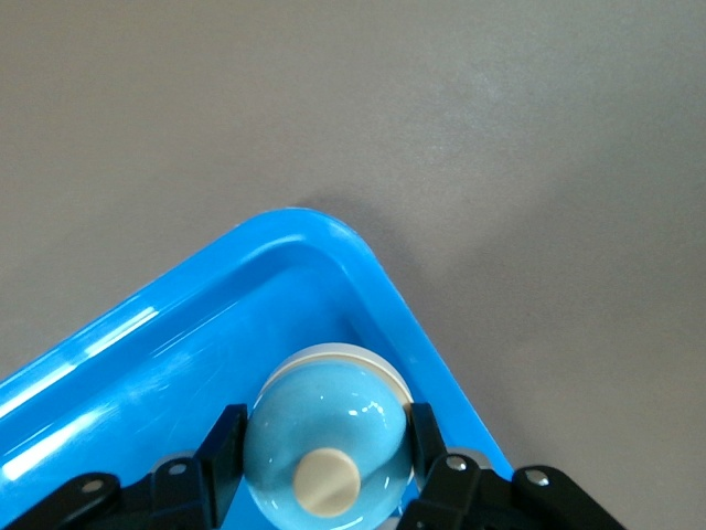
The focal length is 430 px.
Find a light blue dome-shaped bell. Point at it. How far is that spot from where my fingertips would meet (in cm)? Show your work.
Where the fingertips would meet: at (327, 422), depth ≈ 16.4 cm
Light blue dome-shaped bell: at (327, 444), depth ≈ 12.7 cm
Ahead = object depth - fingertip depth = 12.7 - 16.4 = -3.7 cm
Right of the fingertips ≈ 0.2 cm
Down from the fingertips ≈ -0.7 cm
Straight-line distance = √(ahead² + right² + down²) = √((-3.7)² + 0.2² + (-0.7)²) = 3.8 cm
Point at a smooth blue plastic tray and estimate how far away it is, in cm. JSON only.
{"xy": [130, 392], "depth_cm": 19.7}
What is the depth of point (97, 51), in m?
0.195
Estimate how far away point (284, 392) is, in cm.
13.7
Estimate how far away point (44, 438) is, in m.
0.196
